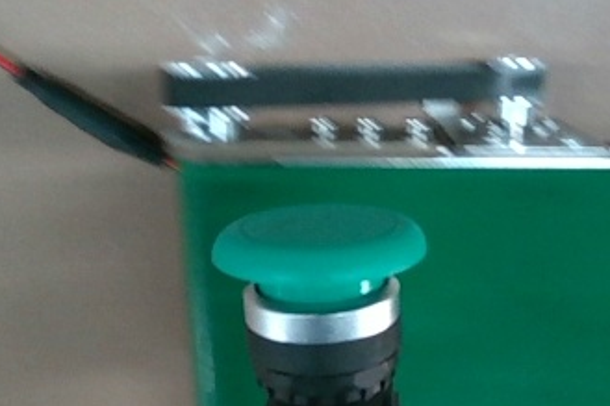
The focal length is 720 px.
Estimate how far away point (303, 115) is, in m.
0.220
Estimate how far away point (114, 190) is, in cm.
28.0
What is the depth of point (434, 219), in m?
0.222
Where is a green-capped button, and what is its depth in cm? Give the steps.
Location: (314, 258)
Opposite edges: (212, 257), (421, 257)
Span in the image = 421 - 212 = 209 px
True span: about 3.7 cm
Depth = focal length * true span / span in the image = 720 * 3.7 / 209 = 12.7 cm
